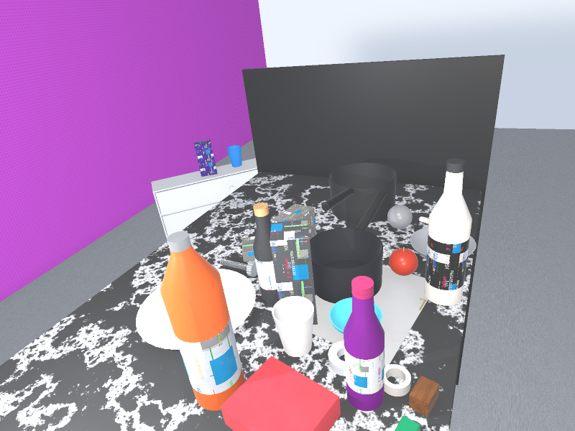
[request] For the bottle seen at (201, 323) and the box seen at (292, 260), whose distance to the camera is larger?
[A] the box
[B] the bottle
[reply] A
[request] Please tell me the depth of pixel (351, 415) as seen from the camera.
[A] 60 centimeters
[B] 32 centimeters
[C] 115 centimeters
[reply] A
[request] Tell me the distance between the camera and pixel (315, 285).
[A] 85 centimeters
[B] 702 centimeters
[C] 172 centimeters
[D] 348 centimeters
[reply] A
[request] please estimate depth for pixel (182, 182)
[A] 215 centimeters
[B] 363 centimeters
[reply] A
